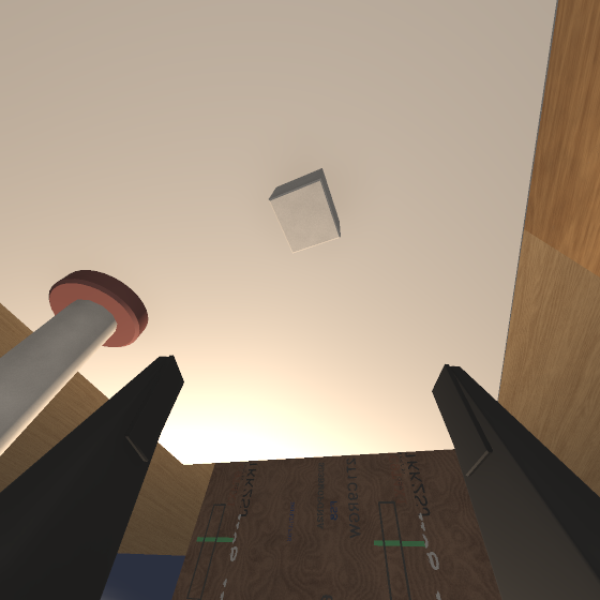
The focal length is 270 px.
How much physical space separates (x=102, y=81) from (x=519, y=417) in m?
1.94

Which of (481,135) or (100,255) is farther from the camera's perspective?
(100,255)

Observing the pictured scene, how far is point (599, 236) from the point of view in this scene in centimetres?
56.4

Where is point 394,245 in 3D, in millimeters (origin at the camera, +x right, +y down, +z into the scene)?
(79, -45, 226)

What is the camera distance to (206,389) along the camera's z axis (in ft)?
1.20

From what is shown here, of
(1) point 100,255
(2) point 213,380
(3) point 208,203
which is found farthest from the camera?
(2) point 213,380

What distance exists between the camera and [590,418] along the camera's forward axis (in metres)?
1.38

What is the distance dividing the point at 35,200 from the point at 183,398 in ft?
0.91

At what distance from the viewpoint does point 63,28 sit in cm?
16.4

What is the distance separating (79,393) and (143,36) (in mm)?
2090

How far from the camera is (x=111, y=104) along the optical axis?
185 mm

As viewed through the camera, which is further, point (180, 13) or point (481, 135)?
point (481, 135)

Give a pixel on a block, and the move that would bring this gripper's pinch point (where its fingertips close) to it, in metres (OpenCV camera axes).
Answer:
(305, 211), offset (0.001, -0.085, 0.081)

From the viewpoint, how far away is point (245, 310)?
28.0 cm

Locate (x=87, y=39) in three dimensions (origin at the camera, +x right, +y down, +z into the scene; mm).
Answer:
(-130, -160, 166)

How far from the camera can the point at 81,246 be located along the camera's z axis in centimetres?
25.3

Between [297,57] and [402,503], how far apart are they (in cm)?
59.5

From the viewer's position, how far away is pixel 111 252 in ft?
0.83
